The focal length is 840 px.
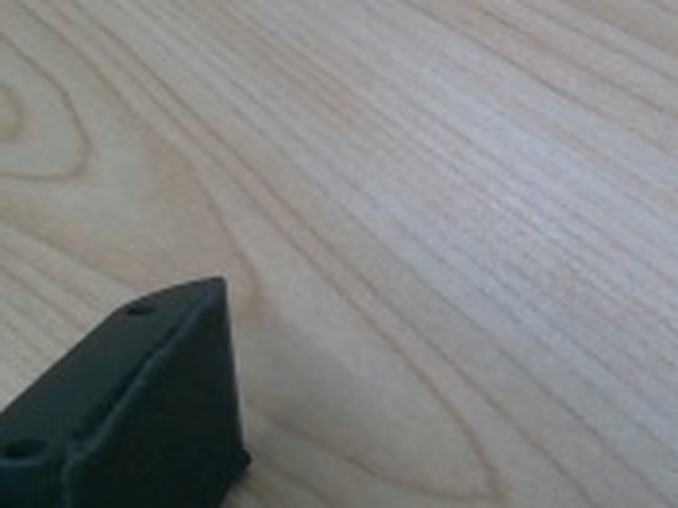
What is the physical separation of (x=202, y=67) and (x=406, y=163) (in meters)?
0.038

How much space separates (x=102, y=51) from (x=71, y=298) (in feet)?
0.145

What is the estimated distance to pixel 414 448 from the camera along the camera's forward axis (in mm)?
102

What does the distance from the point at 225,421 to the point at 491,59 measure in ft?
0.234

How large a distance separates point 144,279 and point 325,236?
25 mm

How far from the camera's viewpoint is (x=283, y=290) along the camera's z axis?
115 mm

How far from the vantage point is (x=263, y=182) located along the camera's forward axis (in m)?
0.125

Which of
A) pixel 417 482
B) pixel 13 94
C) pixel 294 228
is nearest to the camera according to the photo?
pixel 417 482

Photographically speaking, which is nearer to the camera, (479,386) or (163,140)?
(479,386)

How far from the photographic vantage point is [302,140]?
128mm

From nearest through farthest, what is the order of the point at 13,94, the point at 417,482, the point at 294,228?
the point at 417,482 → the point at 294,228 → the point at 13,94

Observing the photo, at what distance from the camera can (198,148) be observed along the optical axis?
130mm

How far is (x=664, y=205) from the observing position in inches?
4.44

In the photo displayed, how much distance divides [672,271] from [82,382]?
0.246 ft

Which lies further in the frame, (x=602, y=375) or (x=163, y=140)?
(x=163, y=140)

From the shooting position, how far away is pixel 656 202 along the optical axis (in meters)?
0.113

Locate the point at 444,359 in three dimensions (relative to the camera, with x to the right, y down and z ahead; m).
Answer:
(0.014, 0.014, 0.107)

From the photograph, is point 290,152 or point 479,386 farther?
point 290,152

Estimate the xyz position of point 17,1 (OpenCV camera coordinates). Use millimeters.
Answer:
(-52, -42, 151)

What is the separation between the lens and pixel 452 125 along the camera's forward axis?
0.125 metres

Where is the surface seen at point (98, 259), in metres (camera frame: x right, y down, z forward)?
(-0.032, 0.001, 0.122)

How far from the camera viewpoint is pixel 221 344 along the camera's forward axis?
0.285 feet
